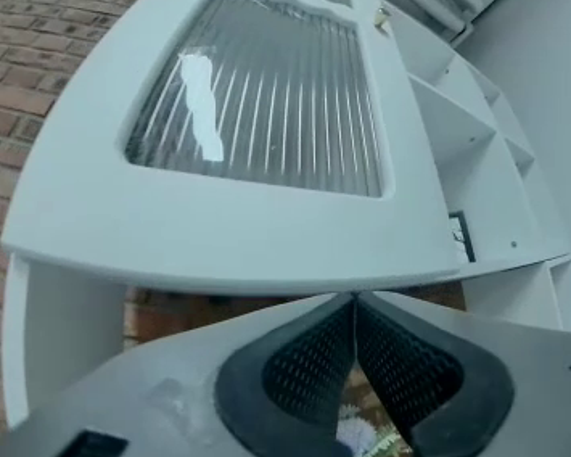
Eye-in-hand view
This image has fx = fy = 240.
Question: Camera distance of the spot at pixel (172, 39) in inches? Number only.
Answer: 6.0

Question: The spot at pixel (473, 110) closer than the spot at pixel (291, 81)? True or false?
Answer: False.

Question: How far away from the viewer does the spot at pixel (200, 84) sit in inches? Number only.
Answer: 6.3

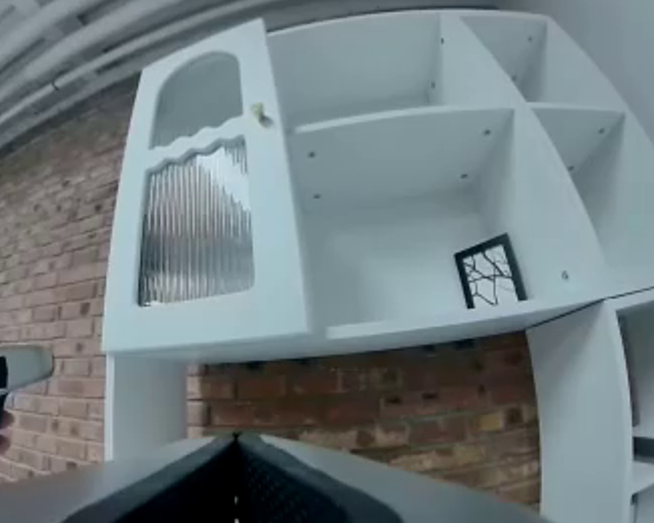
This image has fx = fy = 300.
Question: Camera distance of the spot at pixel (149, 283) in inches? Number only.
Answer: 14.3

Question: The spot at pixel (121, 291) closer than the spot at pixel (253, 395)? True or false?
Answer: True.

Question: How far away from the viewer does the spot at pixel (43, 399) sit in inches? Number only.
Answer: 22.2

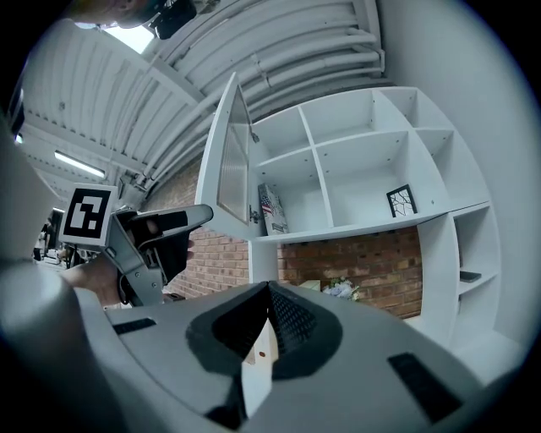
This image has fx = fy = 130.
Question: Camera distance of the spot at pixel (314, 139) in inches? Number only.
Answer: 27.5

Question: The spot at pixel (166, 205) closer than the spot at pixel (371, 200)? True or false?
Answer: False.

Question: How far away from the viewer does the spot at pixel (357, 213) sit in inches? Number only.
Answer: 20.6

